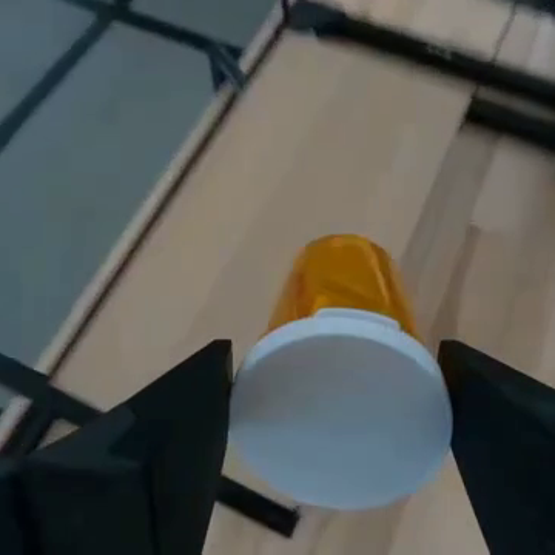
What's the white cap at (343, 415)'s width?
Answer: 42 mm
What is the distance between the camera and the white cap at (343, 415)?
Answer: 95 mm
